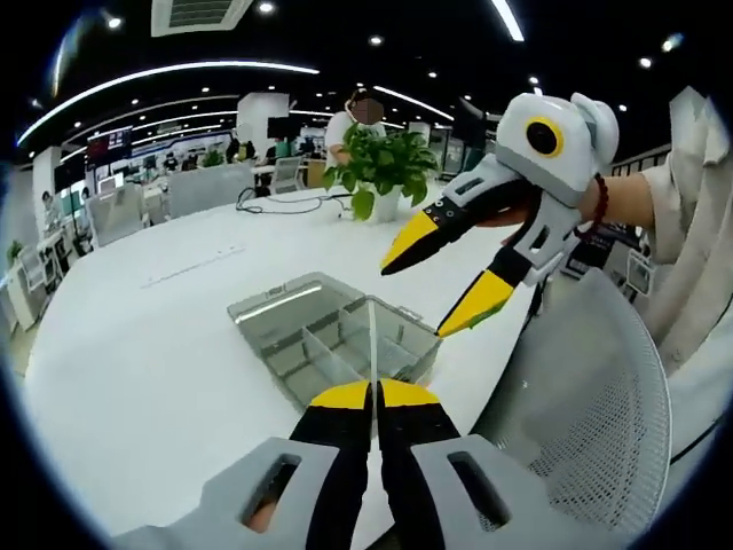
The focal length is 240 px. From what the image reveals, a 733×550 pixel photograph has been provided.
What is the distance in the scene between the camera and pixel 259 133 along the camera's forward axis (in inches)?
164.10

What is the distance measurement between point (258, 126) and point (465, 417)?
5.78 metres

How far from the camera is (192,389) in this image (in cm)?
19.6

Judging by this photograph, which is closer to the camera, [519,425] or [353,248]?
[519,425]

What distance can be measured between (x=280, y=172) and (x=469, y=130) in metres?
2.19

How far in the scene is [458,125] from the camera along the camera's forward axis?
1.68 m

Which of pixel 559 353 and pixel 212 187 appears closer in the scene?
pixel 559 353

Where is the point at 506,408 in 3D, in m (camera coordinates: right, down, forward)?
(0.148, 0.149, 0.206)

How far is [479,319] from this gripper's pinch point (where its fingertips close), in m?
0.07

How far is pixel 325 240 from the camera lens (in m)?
0.60

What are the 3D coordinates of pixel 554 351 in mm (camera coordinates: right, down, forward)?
(214, 91, 214)

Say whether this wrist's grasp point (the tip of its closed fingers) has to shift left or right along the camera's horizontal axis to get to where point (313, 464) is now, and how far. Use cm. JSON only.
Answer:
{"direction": "left", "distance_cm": 1.9}

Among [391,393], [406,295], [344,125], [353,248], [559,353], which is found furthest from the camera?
[344,125]

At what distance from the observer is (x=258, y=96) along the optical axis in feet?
12.63

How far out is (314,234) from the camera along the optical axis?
0.64 m

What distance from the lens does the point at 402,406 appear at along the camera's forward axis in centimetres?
8.0

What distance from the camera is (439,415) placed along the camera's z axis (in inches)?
2.82

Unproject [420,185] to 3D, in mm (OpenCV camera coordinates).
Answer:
(144, -266, 678)

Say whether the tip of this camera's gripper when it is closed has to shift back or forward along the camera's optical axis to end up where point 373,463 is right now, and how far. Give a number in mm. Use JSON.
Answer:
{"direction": "forward", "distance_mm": 47}

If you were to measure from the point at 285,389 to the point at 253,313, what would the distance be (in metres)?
0.14

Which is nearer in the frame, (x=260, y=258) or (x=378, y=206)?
(x=260, y=258)

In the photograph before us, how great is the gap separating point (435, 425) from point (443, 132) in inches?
249.02

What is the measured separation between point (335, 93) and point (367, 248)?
586.0 cm

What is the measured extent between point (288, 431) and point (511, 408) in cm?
23.1

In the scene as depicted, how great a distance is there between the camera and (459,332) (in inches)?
12.79

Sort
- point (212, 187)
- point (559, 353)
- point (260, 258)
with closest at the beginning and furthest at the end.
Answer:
point (559, 353)
point (260, 258)
point (212, 187)

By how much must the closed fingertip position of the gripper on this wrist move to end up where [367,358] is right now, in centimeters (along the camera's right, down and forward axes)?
(-1.0, 4.2, 16.1)
